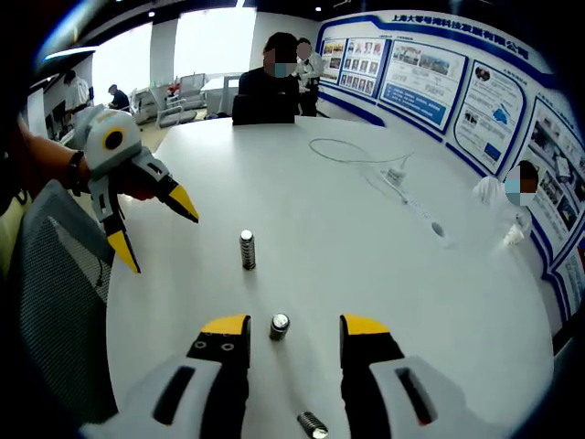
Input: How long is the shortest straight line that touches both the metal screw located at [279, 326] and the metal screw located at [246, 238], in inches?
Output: 3.1 in
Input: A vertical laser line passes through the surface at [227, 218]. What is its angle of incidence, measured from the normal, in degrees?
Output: 0 degrees
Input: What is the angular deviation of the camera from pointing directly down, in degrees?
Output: 46 degrees
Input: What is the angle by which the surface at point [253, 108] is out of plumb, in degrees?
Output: 4 degrees
